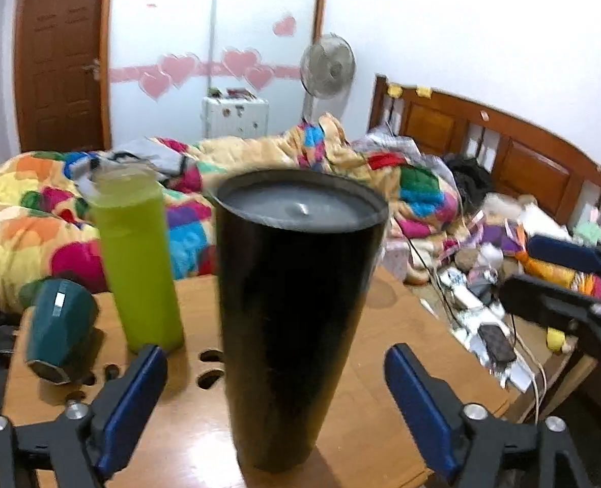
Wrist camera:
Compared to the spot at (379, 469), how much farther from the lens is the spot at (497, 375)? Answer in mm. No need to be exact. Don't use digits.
two hundred sixty-seven millimetres
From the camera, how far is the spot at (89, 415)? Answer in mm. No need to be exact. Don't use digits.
fifty-nine millimetres
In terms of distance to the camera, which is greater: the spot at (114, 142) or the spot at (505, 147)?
the spot at (114, 142)
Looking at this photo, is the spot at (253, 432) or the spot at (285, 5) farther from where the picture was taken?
the spot at (285, 5)
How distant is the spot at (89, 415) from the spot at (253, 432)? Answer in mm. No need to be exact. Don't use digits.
one hundred ten millimetres
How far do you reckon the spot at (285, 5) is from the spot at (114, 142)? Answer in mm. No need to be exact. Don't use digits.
one thousand five hundred seventy-six millimetres
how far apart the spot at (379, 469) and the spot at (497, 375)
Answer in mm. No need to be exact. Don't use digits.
four hundred fourteen millimetres
